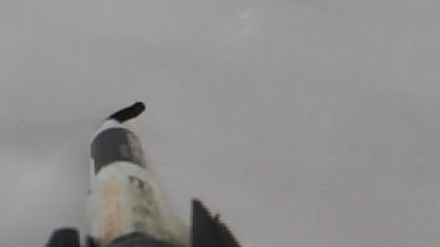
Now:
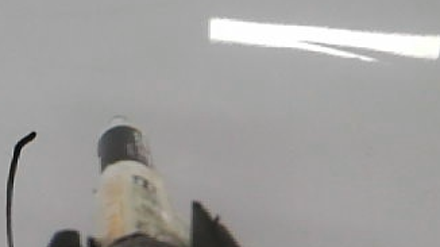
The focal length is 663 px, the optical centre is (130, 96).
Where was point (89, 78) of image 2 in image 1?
[242, 8]
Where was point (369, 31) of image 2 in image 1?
out of view
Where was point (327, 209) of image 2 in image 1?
out of view
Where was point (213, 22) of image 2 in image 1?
out of view
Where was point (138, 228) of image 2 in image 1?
moved
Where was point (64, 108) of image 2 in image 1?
[181, 61]
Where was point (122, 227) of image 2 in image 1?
moved
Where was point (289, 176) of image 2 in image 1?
out of view
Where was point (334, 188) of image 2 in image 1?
out of view
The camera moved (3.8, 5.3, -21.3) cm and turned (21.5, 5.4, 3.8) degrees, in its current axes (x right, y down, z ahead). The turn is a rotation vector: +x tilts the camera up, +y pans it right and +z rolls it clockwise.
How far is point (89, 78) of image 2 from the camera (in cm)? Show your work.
In image 1: (242, 8)
Lens distortion: small
Corrected for the turn = (242, 8) rotated by (-21.5, -5.4, -3.8) degrees = (182, 255)
Shift in y = 255 − 78 = 177 px
Pixels from centre = 255 − 96 = 159 px
Depth = (focal length × move down − pixels from centre × move ahead) / shift = (663 × 5.3 − 159 × (-21.3)) / 177 = (3513.9 − (-3386.7)) / 177 = 6900.6 / 177 = 39.0 cm
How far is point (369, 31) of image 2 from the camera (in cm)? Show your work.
In image 1: out of view, so can't triangulate
Depth ≈ 36.2 cm
